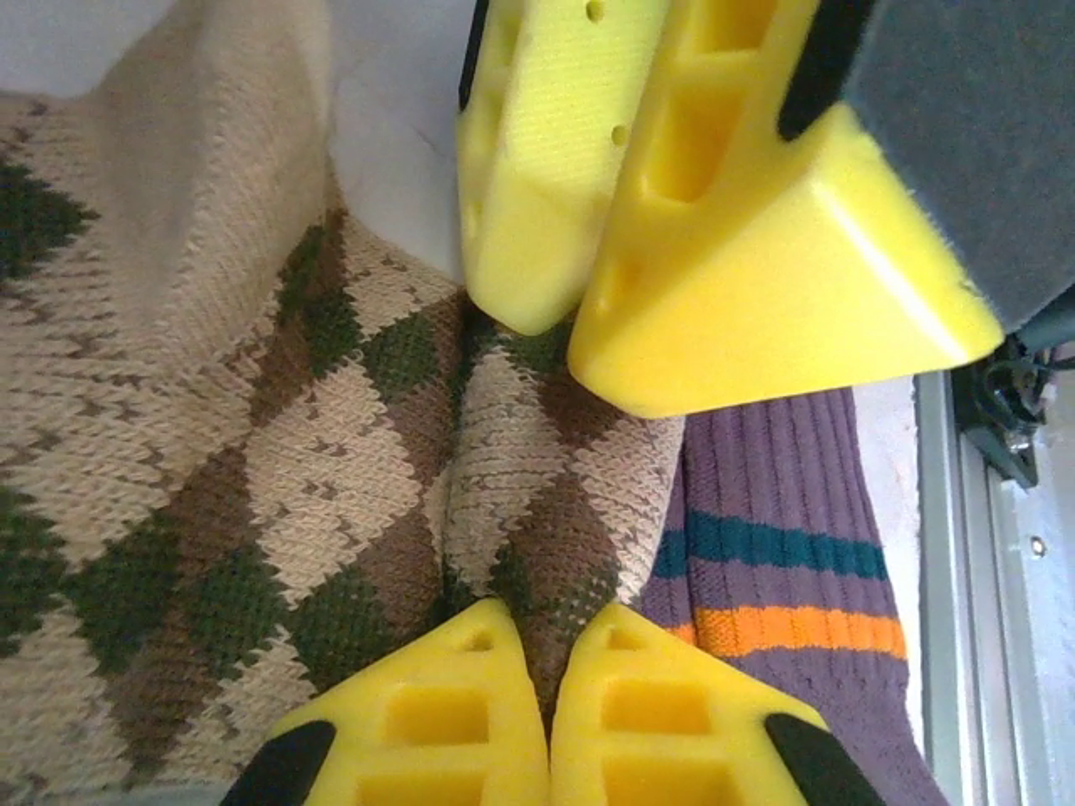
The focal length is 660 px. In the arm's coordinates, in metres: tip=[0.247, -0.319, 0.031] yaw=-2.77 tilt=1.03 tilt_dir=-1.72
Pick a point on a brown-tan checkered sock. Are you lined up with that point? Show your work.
Brown-tan checkered sock: at (254, 506)
Going straight down, the gripper lands at: (549, 647)
Offset right in the picture ≈ -0.041 m
Offset up in the picture ≈ 0.016 m
Picture right, in the arm's axes = (cos(yaw), sin(yaw)) = (cos(-2.77), sin(-2.77)) = (-0.932, -0.363)
Picture up, in the arm's axes = (-sin(yaw), cos(yaw)) = (0.363, -0.932)
Move = offset right × picture right + offset up × picture up = -0.041 × (-0.932, -0.363) + 0.016 × (0.363, -0.932) = (0.044, 0.000) m
Goal = tip + move = (0.247, -0.319) + (0.044, 0.000) = (0.291, -0.319) m
Distance to move = √(0.044² + 0.000²) = 0.044 m
Lined up (within 0.02 m)? 0.044 ≥ 0.02, so no
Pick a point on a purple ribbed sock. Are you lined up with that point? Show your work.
Purple ribbed sock: at (790, 556)
Going straight down, the gripper lands at: (549, 647)
Offset right in the picture ≈ 0.080 m
Offset up in the picture ≈ 0.021 m
Picture right, in the arm's axes = (cos(yaw), sin(yaw)) = (cos(-2.77), sin(-2.77)) = (-0.932, -0.363)
Picture up, in the arm's axes = (-sin(yaw), cos(yaw)) = (0.363, -0.932)
Move = offset right × picture right + offset up × picture up = 0.080 × (-0.932, -0.363) + 0.021 × (0.363, -0.932) = (-0.067, -0.049) m
Goal = tip + move = (0.247, -0.319) + (-0.067, -0.049) = (0.180, -0.368) m
Distance to move = √((-0.067)² + (-0.049)²) = 0.083 m
Lined up (within 0.02 m)? 0.083 ≥ 0.02, so no
